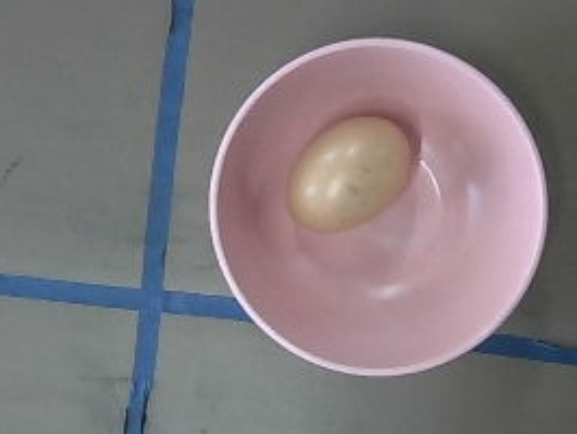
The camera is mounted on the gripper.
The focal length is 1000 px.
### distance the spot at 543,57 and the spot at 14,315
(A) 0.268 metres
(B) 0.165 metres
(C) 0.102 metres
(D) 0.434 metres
A

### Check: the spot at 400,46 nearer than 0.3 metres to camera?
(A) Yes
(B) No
B

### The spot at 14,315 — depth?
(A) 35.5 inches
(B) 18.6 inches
B

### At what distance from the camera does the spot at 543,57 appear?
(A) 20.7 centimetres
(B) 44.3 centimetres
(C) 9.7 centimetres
B

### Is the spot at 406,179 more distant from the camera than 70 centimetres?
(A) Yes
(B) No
B

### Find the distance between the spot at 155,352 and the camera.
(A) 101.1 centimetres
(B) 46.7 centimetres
B

